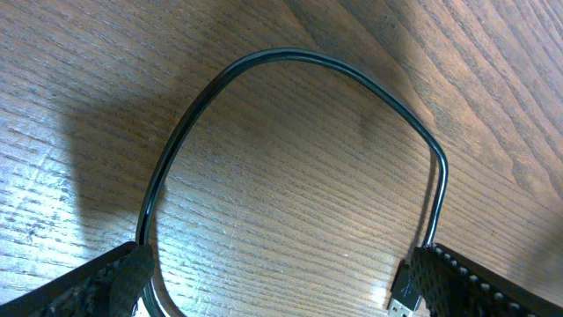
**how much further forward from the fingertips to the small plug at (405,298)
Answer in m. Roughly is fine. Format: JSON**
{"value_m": 0.04}

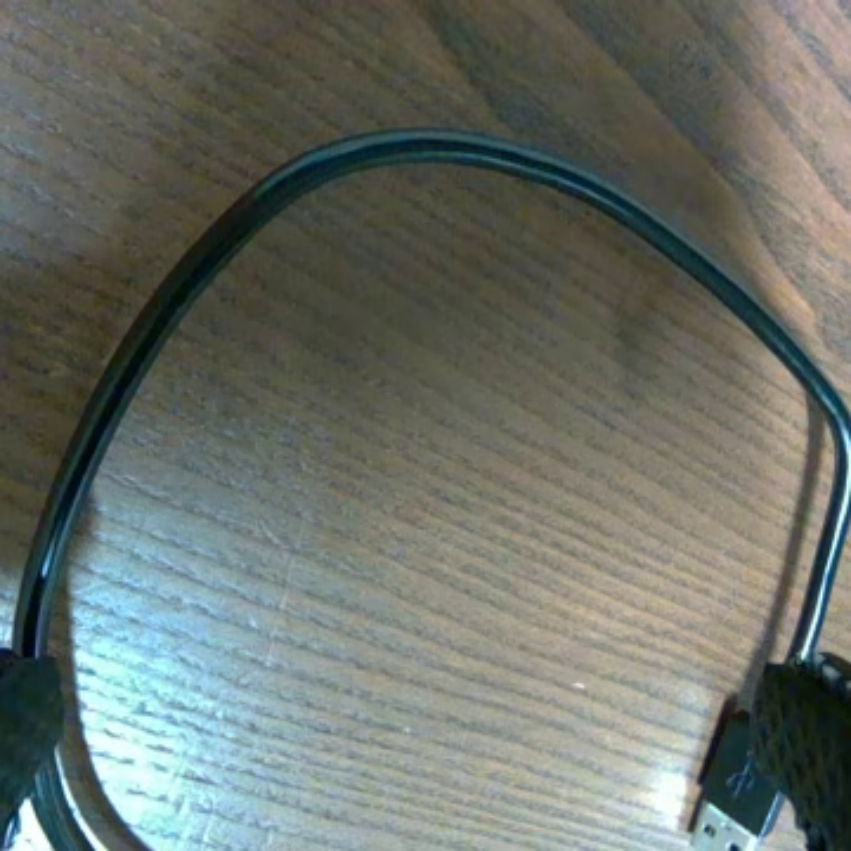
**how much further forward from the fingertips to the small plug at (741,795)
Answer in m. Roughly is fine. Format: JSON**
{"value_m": 0.04}

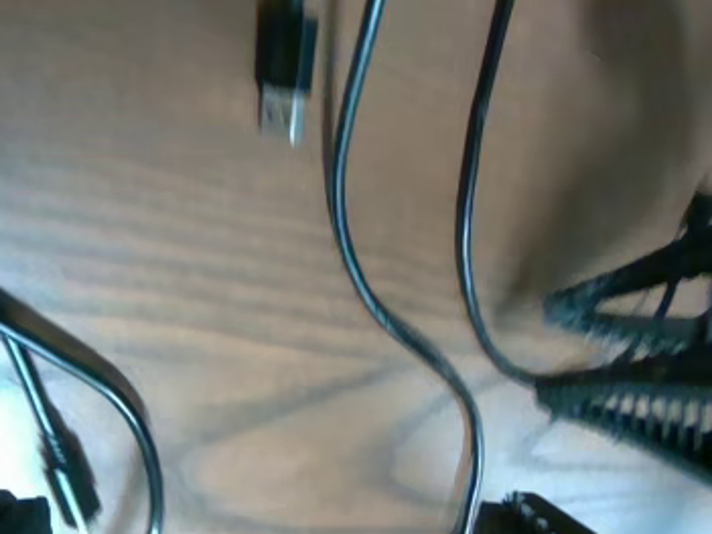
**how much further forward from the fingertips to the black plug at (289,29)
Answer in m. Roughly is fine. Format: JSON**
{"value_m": 0.12}

